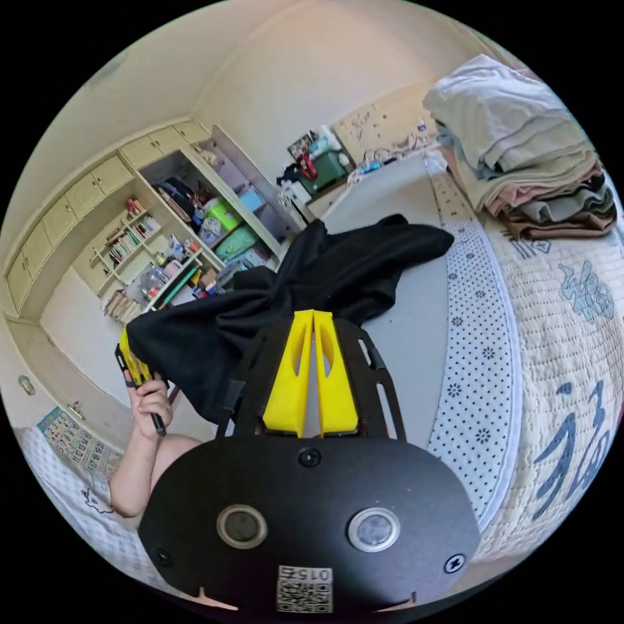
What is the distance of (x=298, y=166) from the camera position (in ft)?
6.672

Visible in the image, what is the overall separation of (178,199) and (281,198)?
1.599m

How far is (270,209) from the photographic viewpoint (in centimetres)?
328.9

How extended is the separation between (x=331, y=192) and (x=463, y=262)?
225.2 cm

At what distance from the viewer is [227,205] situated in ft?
8.391

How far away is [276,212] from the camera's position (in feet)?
10.866

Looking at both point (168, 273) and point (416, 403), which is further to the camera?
point (168, 273)

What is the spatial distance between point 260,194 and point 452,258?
3870 millimetres

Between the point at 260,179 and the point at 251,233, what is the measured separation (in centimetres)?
106.9

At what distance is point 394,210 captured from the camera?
1.538 ft

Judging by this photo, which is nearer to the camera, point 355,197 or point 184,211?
point 355,197

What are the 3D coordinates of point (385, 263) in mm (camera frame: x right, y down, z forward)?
(105, -81, 252)

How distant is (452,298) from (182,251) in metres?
3.286

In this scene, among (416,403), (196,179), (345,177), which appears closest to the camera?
(416,403)

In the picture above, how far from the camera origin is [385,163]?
4.447ft

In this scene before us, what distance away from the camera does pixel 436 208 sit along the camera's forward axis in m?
0.343

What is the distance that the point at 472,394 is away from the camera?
0.124 m

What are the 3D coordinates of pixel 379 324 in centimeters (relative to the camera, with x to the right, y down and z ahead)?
(9.0, 0.7, 24.7)

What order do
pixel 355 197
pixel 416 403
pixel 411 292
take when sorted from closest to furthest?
pixel 416 403 < pixel 411 292 < pixel 355 197

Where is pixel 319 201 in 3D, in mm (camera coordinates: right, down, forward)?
(64, -1505, 2087)

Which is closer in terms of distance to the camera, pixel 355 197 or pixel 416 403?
pixel 416 403

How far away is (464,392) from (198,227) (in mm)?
3341

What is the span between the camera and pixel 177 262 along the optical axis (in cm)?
211.8
